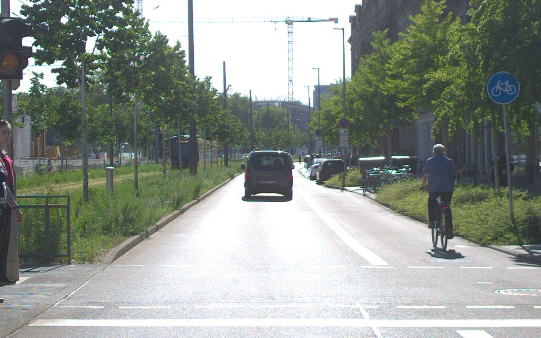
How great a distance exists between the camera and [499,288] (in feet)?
48.6

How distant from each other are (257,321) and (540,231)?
11801 mm

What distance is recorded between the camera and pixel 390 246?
873 inches

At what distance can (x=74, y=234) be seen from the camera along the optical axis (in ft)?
61.3

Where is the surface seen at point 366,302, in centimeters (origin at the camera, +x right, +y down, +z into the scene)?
(102, 140, 1313)

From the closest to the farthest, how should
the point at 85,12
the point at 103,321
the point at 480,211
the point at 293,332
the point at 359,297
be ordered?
the point at 293,332
the point at 103,321
the point at 359,297
the point at 85,12
the point at 480,211

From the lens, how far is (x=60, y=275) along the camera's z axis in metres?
15.6

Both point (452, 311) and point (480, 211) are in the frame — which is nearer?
point (452, 311)

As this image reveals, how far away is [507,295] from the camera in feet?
45.4

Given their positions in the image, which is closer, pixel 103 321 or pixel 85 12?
pixel 103 321

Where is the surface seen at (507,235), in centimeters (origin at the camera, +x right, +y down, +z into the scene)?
(430, 120, 2250)

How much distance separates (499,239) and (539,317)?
10628 millimetres

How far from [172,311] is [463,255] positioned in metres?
8.74

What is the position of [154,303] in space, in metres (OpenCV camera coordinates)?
(-1.22, 1.40, 13.05)

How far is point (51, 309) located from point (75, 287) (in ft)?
7.30

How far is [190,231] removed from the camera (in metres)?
25.4

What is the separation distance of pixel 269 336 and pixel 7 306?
3310 millimetres

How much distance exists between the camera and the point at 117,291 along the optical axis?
1429 centimetres

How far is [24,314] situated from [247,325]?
226cm

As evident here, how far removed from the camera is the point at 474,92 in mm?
35094

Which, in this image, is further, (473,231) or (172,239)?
(473,231)

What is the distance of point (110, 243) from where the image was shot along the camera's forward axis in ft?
65.5

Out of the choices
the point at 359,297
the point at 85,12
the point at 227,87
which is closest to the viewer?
the point at 359,297
